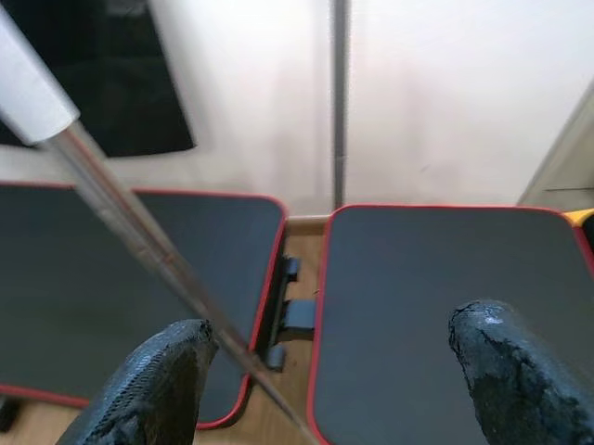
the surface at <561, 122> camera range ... 0.795 m
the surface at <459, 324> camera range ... 0.092 m
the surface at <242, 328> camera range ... 0.379 m
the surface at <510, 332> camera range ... 0.075 m
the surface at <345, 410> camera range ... 0.326 m
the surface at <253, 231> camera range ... 0.440 m
